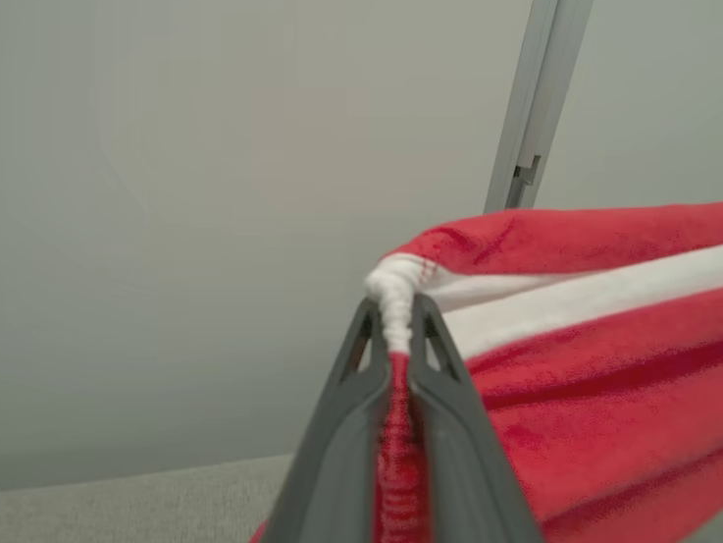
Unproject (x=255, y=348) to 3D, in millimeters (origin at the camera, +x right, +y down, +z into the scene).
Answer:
(-115, 83, 539)

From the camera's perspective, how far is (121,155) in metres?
0.420

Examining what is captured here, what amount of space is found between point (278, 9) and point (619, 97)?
0.380m

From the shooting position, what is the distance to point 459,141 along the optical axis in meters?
0.496

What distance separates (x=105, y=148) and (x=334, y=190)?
0.197 m

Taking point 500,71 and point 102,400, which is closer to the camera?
point 500,71

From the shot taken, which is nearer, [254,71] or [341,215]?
[254,71]

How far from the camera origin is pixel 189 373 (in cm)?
53.1

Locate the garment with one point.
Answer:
[664, 371]

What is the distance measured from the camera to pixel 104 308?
18.70 inches

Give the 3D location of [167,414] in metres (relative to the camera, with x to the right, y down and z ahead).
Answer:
(-0.211, 0.156, 0.544)

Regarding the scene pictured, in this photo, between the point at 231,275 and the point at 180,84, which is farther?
the point at 231,275

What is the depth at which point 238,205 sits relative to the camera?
1.527ft

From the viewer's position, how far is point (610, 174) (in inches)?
22.30

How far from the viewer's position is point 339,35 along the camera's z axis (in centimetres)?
42.1

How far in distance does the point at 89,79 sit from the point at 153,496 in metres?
0.314

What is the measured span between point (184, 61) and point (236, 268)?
191 millimetres

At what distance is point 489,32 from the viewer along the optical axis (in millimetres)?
453
